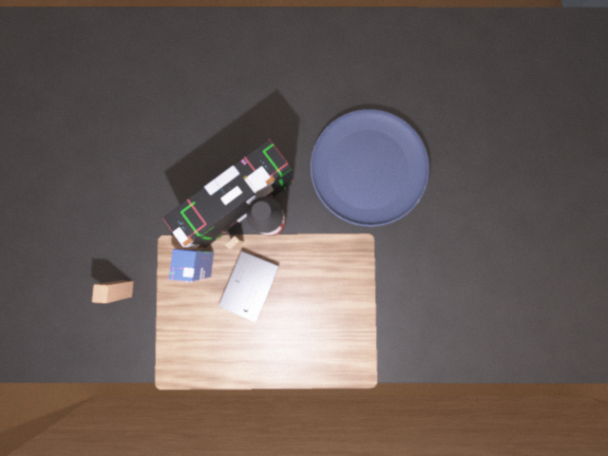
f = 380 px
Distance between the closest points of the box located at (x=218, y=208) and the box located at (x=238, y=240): 2.5cm
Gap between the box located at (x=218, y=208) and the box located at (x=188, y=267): 0.6cm
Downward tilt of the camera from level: 86 deg
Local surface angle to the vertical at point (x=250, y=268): 90 deg
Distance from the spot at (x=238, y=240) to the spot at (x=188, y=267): 10.7cm
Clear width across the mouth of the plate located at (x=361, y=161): 22.8cm
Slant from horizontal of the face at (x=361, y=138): 0 deg
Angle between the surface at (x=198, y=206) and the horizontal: 0 deg
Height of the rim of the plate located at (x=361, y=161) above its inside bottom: 1.8cm
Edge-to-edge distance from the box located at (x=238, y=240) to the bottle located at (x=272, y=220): 3.6cm
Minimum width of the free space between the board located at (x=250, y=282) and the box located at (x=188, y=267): 3.8cm
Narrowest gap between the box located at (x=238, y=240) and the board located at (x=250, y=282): 1.2cm
